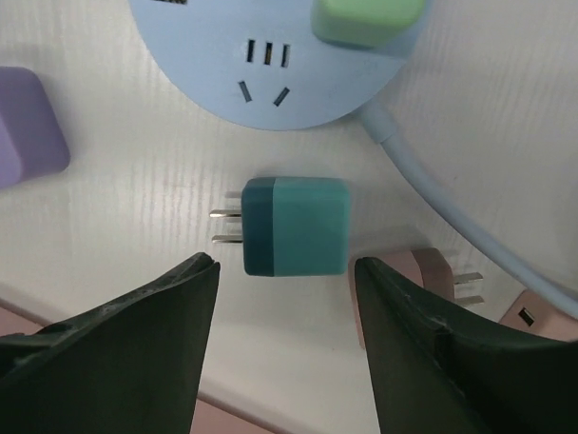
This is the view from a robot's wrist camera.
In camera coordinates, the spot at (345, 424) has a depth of 0.227 m.
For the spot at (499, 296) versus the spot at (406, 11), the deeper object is the spot at (499, 296).
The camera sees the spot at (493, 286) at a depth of 0.191 m.
